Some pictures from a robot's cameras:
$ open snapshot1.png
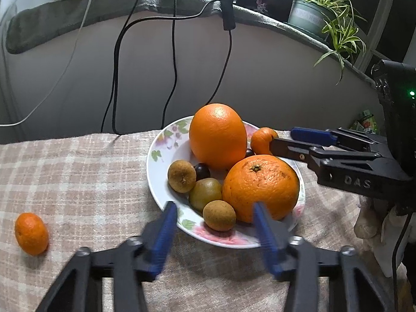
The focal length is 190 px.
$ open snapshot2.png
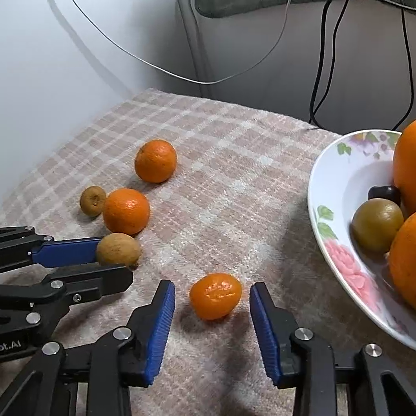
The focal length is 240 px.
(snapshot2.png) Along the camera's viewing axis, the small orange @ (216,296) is 118mm out.
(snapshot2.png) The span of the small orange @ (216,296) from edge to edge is 28mm.
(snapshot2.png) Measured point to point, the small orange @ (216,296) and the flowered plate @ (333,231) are 72mm apart.
